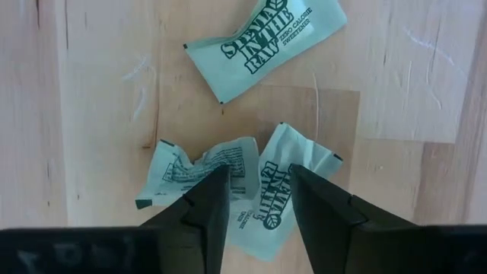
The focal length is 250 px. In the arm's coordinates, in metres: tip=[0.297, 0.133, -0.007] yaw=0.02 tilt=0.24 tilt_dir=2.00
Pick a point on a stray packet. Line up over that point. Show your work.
Stray packet: at (261, 227)
Going straight down, the gripper lands at: (266, 177)
Gap right in the picture ≈ -0.002 m
Gap up in the picture ≈ -0.021 m
Picture right, in the arm's axes = (cos(yaw), sin(yaw)) = (cos(0.02), sin(0.02)) = (1.000, 0.020)
Picture up, in the arm's axes = (-sin(yaw), cos(yaw)) = (-0.020, 1.000)
Move = gap right * picture right + gap up * picture up = -0.002 * (1.000, 0.020) + (-0.021) * (-0.020, 1.000) = (-0.002, -0.021) m
New position = tip + move = (0.297, 0.133) + (-0.002, -0.021) = (0.295, 0.112) m
Distance to move = sqrt((-0.002)^2 + (-0.021)^2) = 0.021 m
Lined up before moving (within 0.02 m)? 0.021 >= 0.02, so no
